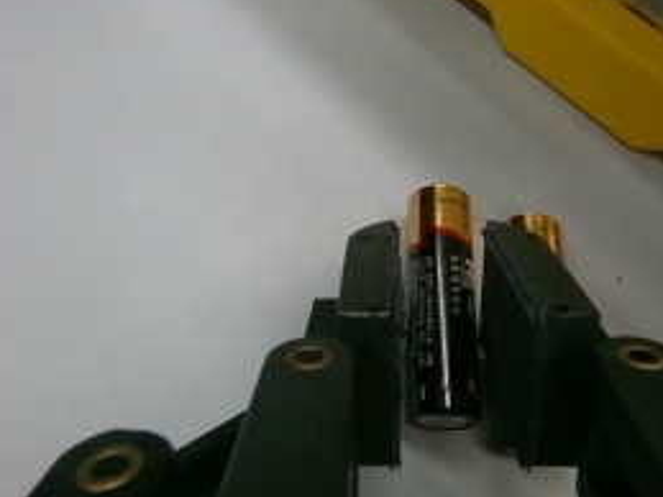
(1) The battery located at 441,313 and the white tabletop located at 111,121: which of them is farther from the lens?
Solution: the white tabletop
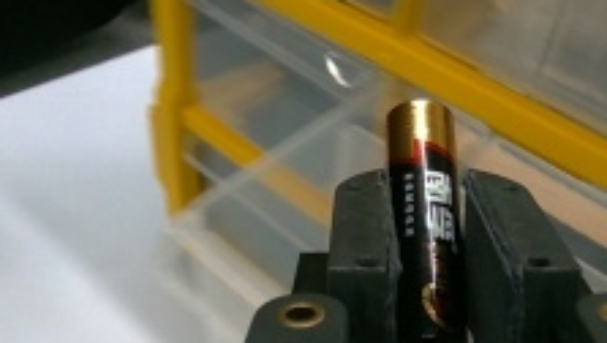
(2) The battery located at 425,227 and the spot at 205,118: which of them is farther from the lens?
Solution: the spot at 205,118
